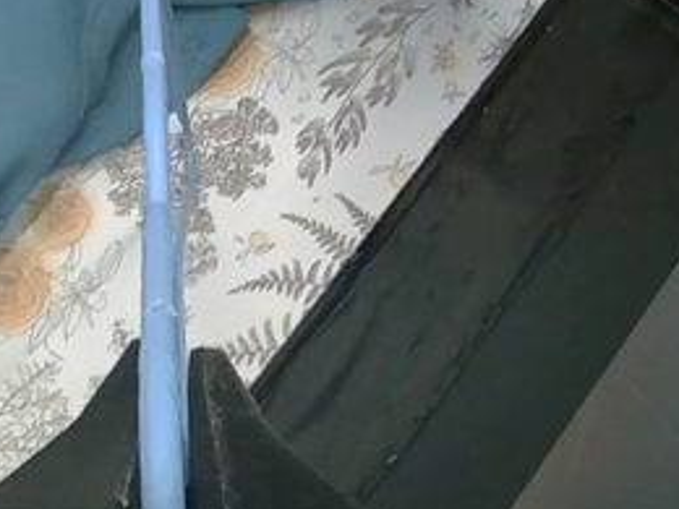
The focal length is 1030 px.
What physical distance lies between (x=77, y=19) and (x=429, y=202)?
7.19 inches

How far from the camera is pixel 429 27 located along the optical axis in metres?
0.505

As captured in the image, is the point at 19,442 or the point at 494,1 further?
the point at 494,1

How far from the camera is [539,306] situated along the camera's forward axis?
0.495m

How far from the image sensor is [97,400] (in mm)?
113

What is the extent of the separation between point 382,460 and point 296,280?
0.293 feet

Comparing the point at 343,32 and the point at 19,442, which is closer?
the point at 19,442

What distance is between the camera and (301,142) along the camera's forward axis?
0.482 meters

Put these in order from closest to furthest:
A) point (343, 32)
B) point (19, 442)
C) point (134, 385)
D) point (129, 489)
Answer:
point (129, 489) < point (134, 385) < point (19, 442) < point (343, 32)

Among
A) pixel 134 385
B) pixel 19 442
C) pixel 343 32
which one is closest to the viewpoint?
pixel 134 385

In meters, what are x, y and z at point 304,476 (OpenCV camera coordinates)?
(-0.003, 0.020, 0.095)

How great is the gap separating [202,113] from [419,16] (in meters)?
0.117

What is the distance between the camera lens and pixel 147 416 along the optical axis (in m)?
0.108

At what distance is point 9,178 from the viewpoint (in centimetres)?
41.6

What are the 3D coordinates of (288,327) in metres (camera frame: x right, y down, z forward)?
(-0.024, 0.033, 0.467)

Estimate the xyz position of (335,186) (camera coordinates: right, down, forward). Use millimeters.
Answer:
(-3, -32, 482)

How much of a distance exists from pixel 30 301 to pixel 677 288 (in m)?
0.303

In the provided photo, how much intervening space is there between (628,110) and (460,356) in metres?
0.148

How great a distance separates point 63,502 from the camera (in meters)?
0.085

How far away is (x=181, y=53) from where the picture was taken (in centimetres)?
46.8

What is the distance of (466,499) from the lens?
0.473 meters

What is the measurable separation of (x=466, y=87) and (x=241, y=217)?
0.127 meters

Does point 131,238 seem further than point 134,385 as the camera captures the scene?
Yes
